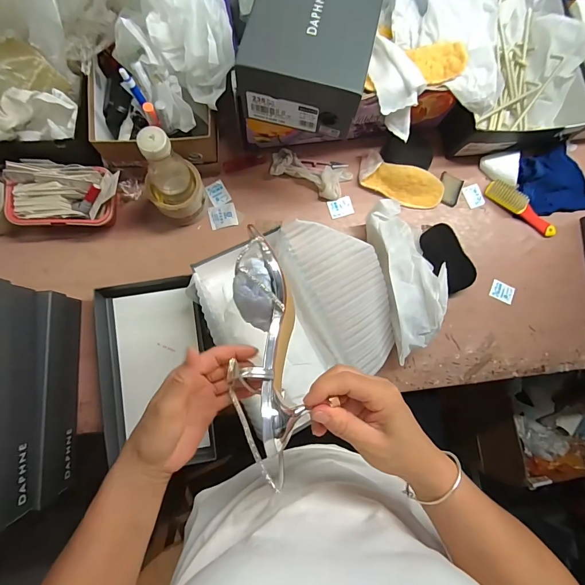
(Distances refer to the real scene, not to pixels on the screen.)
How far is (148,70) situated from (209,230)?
257 mm

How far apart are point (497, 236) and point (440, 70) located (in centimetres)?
32.2

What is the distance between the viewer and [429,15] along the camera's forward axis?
54.3 centimetres

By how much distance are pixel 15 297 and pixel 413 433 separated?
520 millimetres

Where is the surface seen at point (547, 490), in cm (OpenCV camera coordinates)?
(96.4, 75.0, 130.9)

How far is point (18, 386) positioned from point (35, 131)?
14.71 inches

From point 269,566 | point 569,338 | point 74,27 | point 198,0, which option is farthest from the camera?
point 569,338

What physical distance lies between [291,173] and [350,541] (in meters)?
0.565

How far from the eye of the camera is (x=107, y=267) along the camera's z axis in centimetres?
60.6

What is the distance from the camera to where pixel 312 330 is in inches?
24.24

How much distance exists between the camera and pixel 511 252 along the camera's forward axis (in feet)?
2.234

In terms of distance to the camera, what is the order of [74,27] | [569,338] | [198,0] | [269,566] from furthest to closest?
[569,338], [74,27], [198,0], [269,566]

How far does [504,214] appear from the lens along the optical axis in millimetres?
681

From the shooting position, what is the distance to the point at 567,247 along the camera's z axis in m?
0.693

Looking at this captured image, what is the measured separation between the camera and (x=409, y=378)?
0.626m

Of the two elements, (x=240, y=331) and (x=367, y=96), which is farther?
(x=367, y=96)

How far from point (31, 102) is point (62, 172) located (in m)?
0.103

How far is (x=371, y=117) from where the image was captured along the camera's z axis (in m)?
0.607

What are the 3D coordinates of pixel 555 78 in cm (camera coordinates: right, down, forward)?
(49.8, -40.6, 65.6)

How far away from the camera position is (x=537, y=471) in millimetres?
944

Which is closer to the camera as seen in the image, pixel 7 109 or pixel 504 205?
pixel 7 109

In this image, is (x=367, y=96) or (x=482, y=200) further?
(x=482, y=200)

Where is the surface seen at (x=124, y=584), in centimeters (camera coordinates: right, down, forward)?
(-14.9, 25.8, 30.6)
